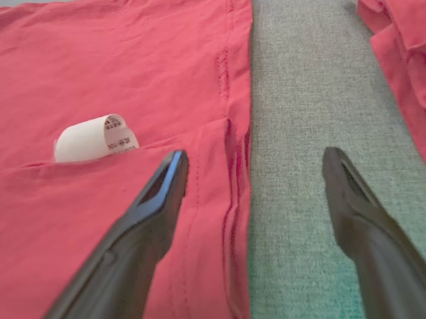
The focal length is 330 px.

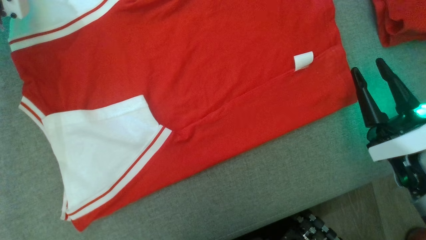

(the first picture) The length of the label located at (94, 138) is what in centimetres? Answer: 3 cm
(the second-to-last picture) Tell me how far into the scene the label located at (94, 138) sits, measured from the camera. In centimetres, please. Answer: 14 cm
